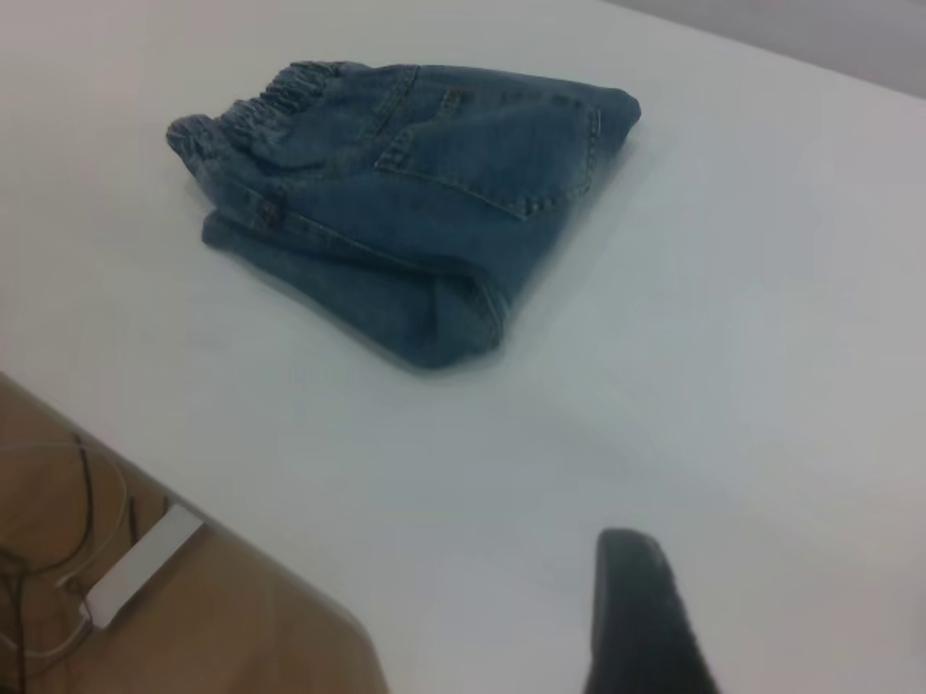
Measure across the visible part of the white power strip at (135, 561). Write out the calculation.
Real size ≈ 6.2 cm
Edges: (126, 552), (152, 578)
Apparent size = √((152 - 126)² + (578 - 552)²) = 37 px
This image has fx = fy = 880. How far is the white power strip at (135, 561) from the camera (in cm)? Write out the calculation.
Distance = focal length · real size / apparent size = 880 · 6.2 / 37 = 147.5 cm
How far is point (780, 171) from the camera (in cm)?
61.9
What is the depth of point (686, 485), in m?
0.475
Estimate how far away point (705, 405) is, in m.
0.505
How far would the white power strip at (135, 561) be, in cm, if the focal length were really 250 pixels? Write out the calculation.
Distance = focal length · real size / apparent size = 250 · 6.2 / 37 = 41.9 cm
